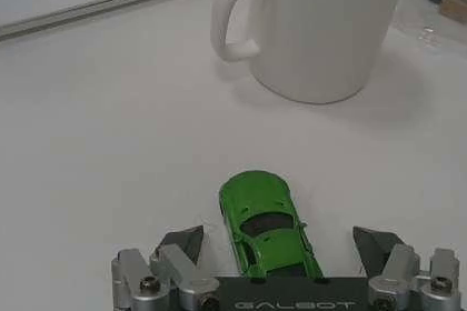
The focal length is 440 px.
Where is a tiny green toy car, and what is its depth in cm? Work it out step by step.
Pixel: (271, 247)
Endpoints: (233, 243), (298, 218)
Size in the image = sqrt((298 - 233)^2 + (243 - 218)^2) = 70 px
Physical size: about 3.4 cm
Distance from the camera = focal length * physical size / size in the image = 440 * 3.4 / 70 = 21.4 cm
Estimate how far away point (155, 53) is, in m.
0.303
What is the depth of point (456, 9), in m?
0.361
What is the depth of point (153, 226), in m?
0.228
